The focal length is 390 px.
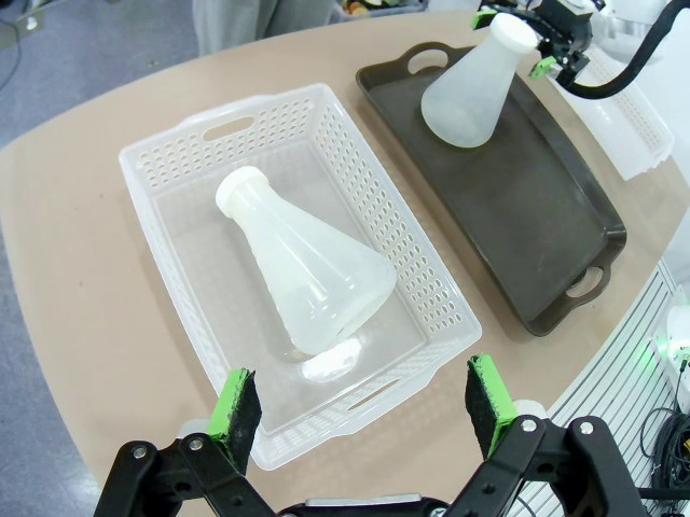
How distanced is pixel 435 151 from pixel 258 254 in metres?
0.270

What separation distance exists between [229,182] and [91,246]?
0.527 ft

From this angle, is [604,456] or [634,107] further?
[634,107]

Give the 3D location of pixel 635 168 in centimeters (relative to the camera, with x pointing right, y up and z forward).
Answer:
(50.8, 16.6, 53.4)

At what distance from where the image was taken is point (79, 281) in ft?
1.051

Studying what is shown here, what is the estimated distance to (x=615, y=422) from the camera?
56.8 centimetres

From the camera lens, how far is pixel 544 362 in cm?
41.3

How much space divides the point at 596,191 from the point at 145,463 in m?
0.627

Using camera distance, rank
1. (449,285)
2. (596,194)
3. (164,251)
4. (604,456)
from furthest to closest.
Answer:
(596,194) → (449,285) → (164,251) → (604,456)

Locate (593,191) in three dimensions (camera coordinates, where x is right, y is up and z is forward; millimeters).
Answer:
(380, 110, 505)

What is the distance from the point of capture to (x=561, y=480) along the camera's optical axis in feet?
0.284

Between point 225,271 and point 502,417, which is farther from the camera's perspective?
point 225,271

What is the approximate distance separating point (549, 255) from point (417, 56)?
339mm

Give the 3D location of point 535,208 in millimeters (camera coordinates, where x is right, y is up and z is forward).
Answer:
(255, 74, 477)

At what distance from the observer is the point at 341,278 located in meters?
0.301

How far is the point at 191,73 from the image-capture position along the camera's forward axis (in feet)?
1.388

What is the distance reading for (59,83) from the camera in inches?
50.57

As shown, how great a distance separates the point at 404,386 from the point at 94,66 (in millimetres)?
1870

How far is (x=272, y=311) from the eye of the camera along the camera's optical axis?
0.358 meters

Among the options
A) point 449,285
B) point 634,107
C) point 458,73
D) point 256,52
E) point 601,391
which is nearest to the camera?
point 449,285

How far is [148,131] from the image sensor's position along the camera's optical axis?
38.6 cm

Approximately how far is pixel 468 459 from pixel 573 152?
1.511 feet
